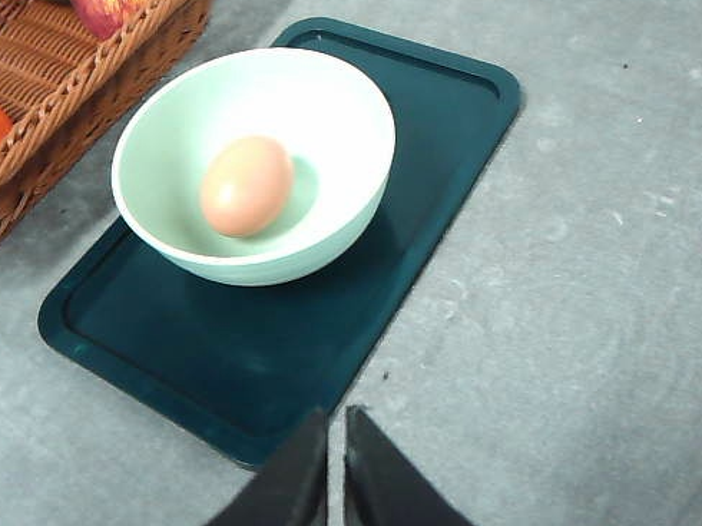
Along the viewing direction, how far away is the surface at (x=68, y=267)? Spell it out.
=> Three hundred fifty-three millimetres
Along the viewing direction, how far away is the surface at (x=502, y=429)? Spell it out.
=> Two hundred eighty-three millimetres
Along the viewing direction, how far away is the surface at (x=671, y=123)? Spell it out.
=> Three hundred sixty-three millimetres
